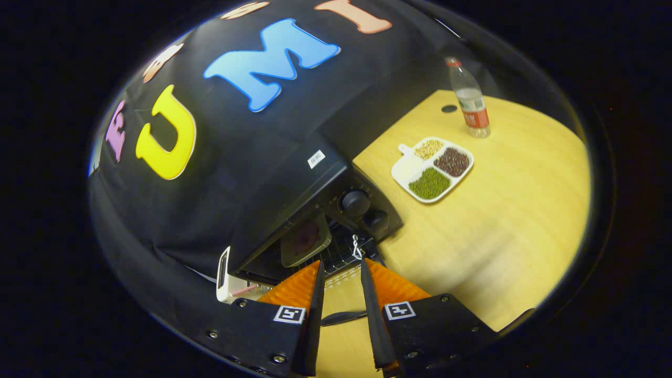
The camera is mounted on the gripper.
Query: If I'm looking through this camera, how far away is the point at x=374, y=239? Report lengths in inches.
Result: 11.5
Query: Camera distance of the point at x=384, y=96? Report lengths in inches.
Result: 17.8
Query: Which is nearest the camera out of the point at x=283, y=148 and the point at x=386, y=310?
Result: point at x=386, y=310
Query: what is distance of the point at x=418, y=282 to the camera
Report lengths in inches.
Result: 8.5
